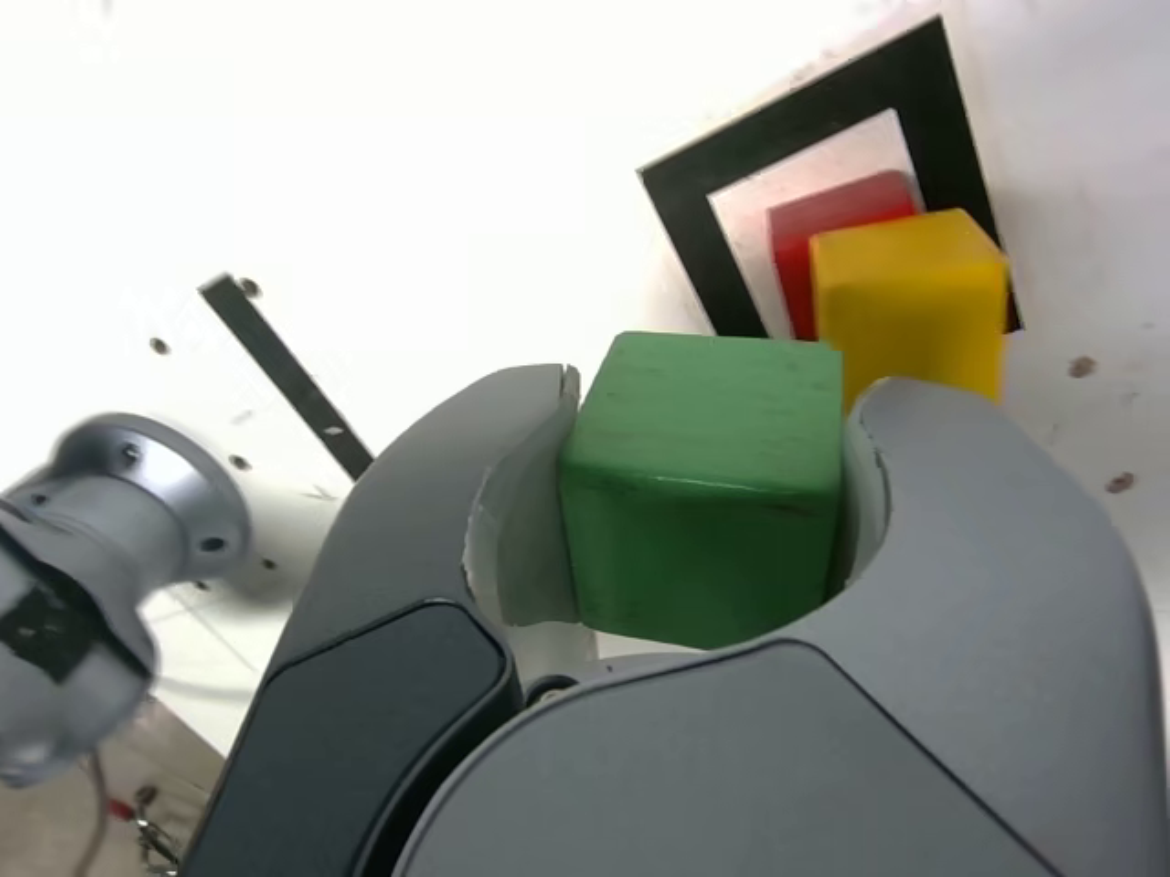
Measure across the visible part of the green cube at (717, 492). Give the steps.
Actual size ≈ 3.8 cm
Opposite edges: (561, 485), (842, 498)
Size in the image = √((842 - 561)² + (498 - 485)²) = 281 px
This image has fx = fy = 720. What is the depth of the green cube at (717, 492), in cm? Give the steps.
Depth = focal length · actual size / size in the image = 720 · 3.8 / 281 = 9.7 cm
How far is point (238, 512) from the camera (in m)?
0.368
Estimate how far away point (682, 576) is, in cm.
10.6
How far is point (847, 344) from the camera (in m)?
0.173
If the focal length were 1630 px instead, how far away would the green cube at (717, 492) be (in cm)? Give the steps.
Depth = focal length · actual size / size in the image = 1630 · 3.8 / 281 = 22.0 cm
